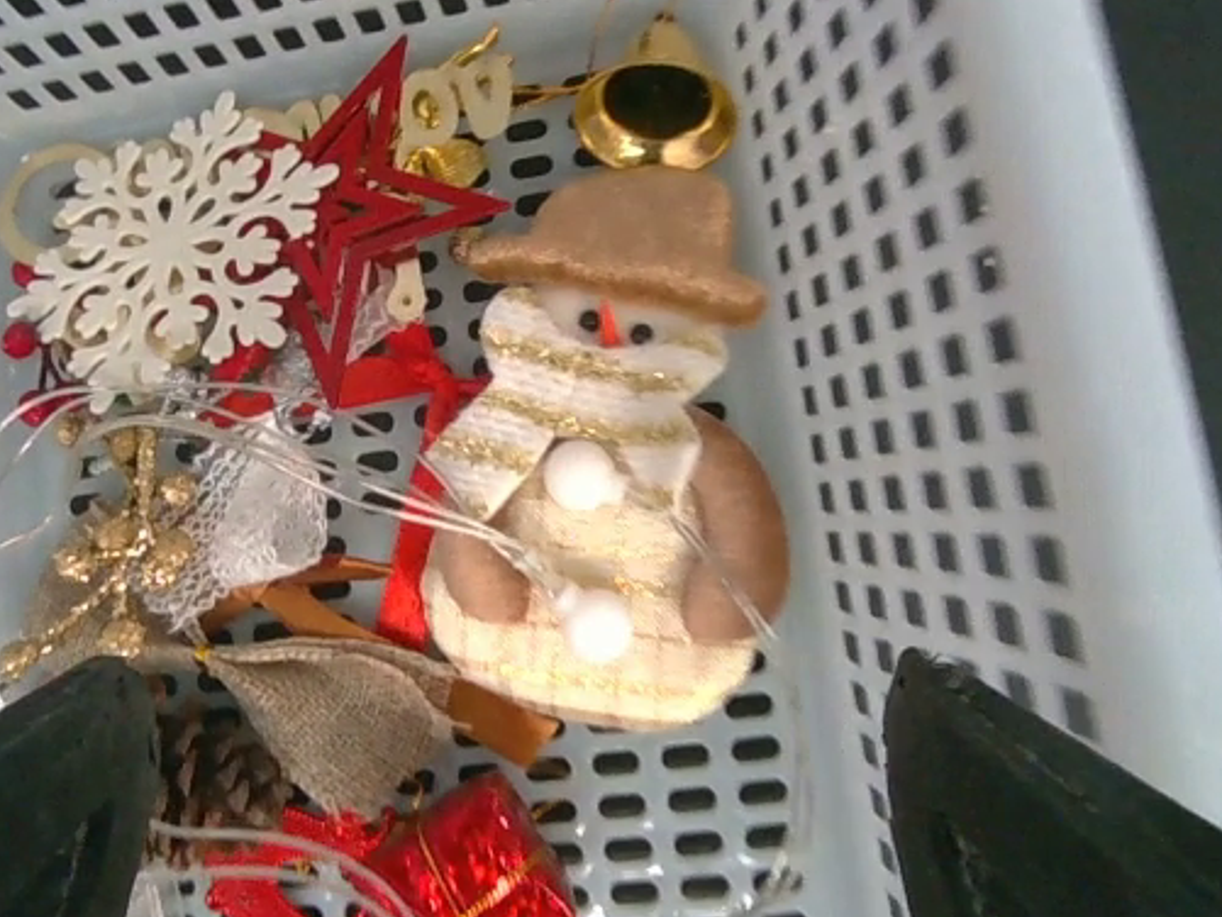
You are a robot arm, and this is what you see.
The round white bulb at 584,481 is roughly 0.016 m across.
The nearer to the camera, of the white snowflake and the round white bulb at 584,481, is the round white bulb.
